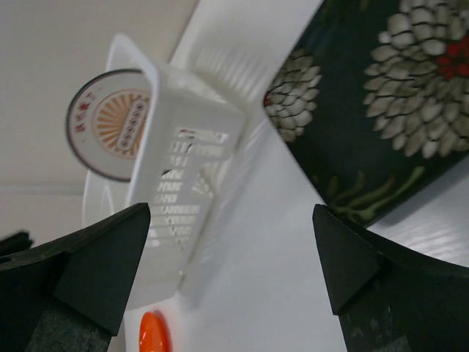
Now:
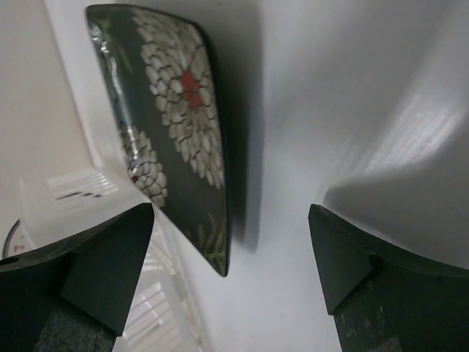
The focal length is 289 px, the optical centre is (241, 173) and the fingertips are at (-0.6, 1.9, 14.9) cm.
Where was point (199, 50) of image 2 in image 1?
out of view
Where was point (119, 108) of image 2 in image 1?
[313, 33]
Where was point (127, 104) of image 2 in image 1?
[323, 34]
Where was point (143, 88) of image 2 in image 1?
[366, 30]
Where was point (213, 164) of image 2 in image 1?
[422, 132]
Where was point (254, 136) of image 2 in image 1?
out of view
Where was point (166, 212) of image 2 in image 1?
[293, 148]
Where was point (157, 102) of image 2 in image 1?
[378, 50]
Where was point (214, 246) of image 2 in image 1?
[348, 202]
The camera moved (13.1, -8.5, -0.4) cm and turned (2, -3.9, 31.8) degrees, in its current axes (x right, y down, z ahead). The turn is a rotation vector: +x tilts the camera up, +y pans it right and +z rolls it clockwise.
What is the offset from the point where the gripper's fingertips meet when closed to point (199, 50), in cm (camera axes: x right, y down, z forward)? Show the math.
In image 1: out of view, so can't triangulate
Depth ~ 15.8 cm
Right of the camera = (x - centre x) * depth / focal length = (199 - 241) * 15.8 / 289 = -2.3 cm
Down from the camera = (y - centre y) * depth / focal length = (50 - 173) * 15.8 / 289 = -6.7 cm
Offset = (right, down, depth) - fingertips = (-2.3, -6.7, 15.8) - (-0.6, 1.9, 14.9) = (-1.7, -8.6, 0.9) cm
Between the fingers? no
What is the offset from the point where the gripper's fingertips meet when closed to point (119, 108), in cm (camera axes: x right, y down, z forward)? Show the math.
In image 1: (313, 33)
Lens distortion: small
Without the rotation = (313, 33) rotated by (-2, 3.9, -31.8) degrees = (250, 22)
Shift in x = 250 - 119 = 131 px
Pixels from centre = 250 - 241 = 9 px
Depth = (focal length * move right - pixels from centre * move ahead) / shift = (289 * 13.1 - 9 * (-0.4)) / 131 = (3785.9 - (-3.6)) / 131 = 3789.5 / 131 = 28.9 cm
Right of the camera = (x - centre x) * depth / focal length = (119 - 241) * 28.9 / 289 = -12.2 cm
Down from the camera = (y - centre y) * depth / focal length = (108 - 173) * 28.9 / 289 = -6.5 cm
Offset = (right, down, depth) - fingertips = (-12.2, -6.5, 28.9) - (-0.6, 1.9, 14.9) = (-11.6, -8.4, 14.0) cm
Between the fingers? no
